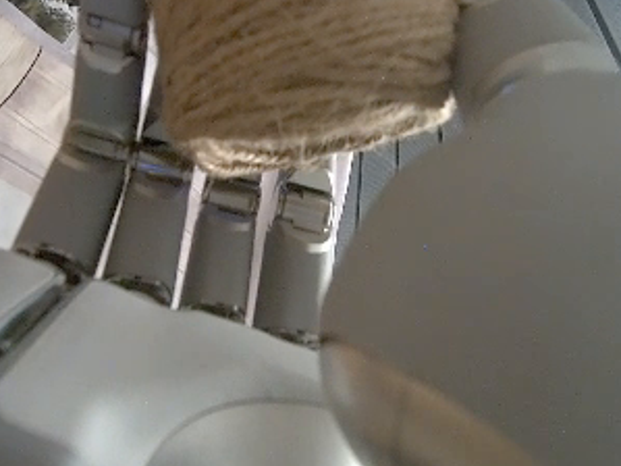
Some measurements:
What is the Euclidean distance between the spot at pixel [599, 446] and the spot at pixel [15, 92]? Use mm. Just the number.
571
Which object has the greater depth, the spot at pixel [15, 92] or the spot at pixel [152, 188]?
spot at pixel [15, 92]
Would the spot at pixel [588, 446] be farther from the viewpoint than the spot at pixel [424, 19]? Return a boolean.
False
The spot at pixel [333, 86] — depth? Use mm. Just the number.
76
Using depth, how far is the spot at pixel [152, 188] from the spot at pixel [424, 19]? Use mm. Just the number.
68
